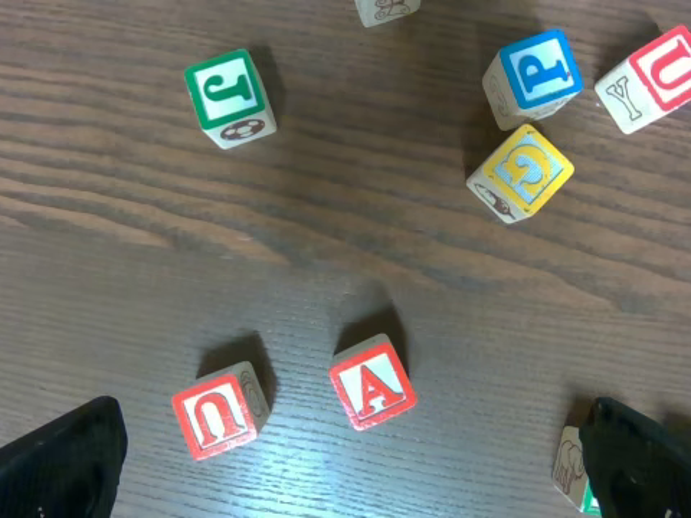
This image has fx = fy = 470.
Q1. From the camera, how far is point (102, 245)?
A1. I'd say 23 cm.

Q2. Point (23, 298) is how far from the camera?
A2. Around 23 cm.

Q3. Depth estimate for point (645, 197), please.
A3. I'd estimate 23 cm.

Q4. What's the depth to point (549, 26)?
A4. Estimated at 23 cm.

